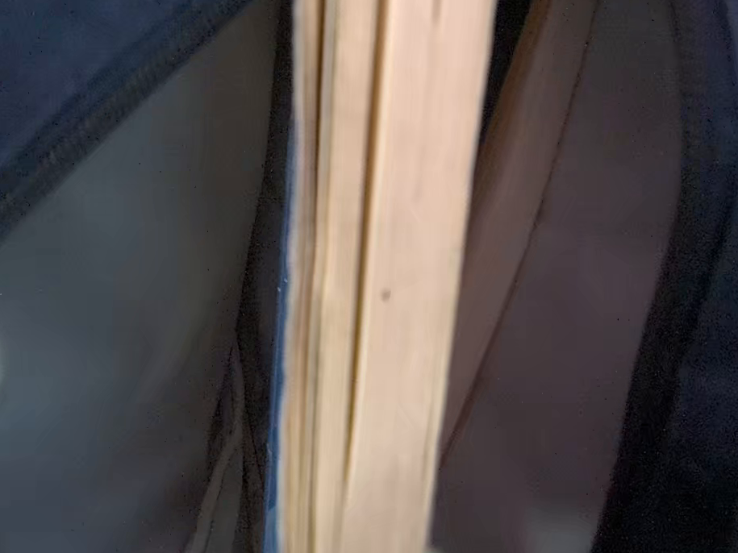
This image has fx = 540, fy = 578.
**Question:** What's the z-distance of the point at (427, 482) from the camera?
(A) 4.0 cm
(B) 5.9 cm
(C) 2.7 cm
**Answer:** B

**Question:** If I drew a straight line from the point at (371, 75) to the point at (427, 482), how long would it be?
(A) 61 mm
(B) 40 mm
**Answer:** B

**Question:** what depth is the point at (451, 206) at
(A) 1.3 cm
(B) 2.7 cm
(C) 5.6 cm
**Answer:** C

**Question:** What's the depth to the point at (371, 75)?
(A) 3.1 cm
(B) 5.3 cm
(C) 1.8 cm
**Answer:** B

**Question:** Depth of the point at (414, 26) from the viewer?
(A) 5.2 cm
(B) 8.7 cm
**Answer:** A

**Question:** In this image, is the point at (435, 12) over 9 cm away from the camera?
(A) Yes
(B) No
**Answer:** B

